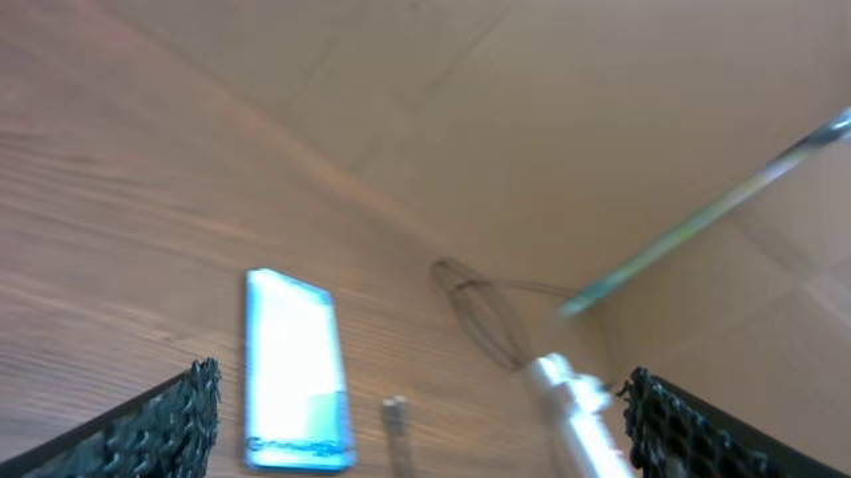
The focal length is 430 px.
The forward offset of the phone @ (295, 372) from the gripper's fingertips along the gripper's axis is 16.6 centimeters.
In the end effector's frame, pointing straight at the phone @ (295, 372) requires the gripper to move down.
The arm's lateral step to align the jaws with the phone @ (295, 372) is 9.4 centimeters left.
